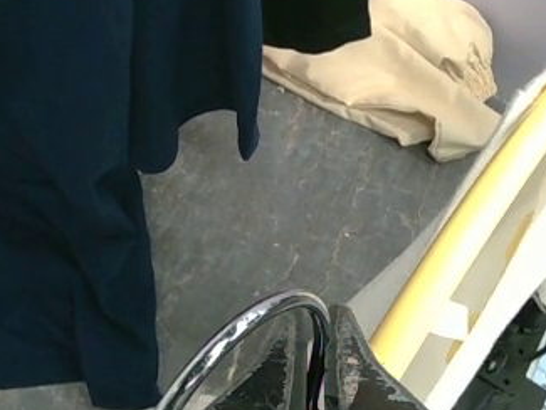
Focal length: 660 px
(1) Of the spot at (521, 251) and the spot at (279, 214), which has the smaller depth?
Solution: the spot at (521, 251)
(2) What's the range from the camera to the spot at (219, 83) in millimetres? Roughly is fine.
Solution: 481 mm
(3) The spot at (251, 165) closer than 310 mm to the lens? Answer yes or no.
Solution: no
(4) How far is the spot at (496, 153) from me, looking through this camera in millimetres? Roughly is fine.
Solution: 189 mm
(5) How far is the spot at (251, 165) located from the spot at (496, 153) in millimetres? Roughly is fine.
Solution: 548 mm
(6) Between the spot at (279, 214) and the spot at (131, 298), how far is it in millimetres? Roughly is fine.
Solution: 187 mm
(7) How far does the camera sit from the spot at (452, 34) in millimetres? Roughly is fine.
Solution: 794 mm
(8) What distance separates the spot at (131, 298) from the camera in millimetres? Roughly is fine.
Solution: 591 mm
